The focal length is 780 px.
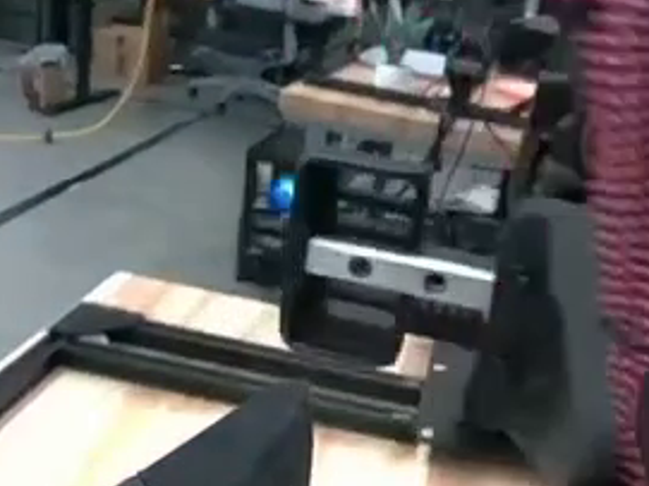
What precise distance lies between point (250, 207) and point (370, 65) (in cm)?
71.3

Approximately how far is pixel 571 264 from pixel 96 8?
4.951m

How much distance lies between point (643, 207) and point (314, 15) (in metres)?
3.993

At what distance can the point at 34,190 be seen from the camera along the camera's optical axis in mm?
3391

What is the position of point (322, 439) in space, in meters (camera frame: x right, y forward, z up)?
(0.000, 0.612, -0.156)

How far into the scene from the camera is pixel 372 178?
211 mm

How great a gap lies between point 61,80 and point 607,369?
15.718ft

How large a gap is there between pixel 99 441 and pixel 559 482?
1.617ft

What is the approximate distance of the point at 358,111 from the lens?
185.4 centimetres

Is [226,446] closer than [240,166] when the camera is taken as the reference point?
Yes

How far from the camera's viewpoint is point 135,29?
15.610ft

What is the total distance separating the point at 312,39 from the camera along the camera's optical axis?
4060 millimetres

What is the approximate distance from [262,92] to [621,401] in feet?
15.849

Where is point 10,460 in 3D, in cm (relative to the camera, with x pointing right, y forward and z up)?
(-21.3, 54.8, -15.0)

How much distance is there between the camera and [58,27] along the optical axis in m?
4.755

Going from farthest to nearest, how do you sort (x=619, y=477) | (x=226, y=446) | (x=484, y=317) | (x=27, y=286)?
(x=27, y=286) > (x=484, y=317) > (x=619, y=477) > (x=226, y=446)

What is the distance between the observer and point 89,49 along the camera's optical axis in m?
4.759

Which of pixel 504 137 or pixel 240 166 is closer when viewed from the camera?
pixel 504 137

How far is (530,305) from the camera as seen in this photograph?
179 millimetres

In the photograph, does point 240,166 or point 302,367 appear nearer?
point 302,367

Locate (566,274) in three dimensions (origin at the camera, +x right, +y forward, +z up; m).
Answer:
(0.055, 0.171, -0.007)

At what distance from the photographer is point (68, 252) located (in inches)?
112.07

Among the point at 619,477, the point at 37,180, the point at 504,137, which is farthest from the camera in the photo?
the point at 37,180
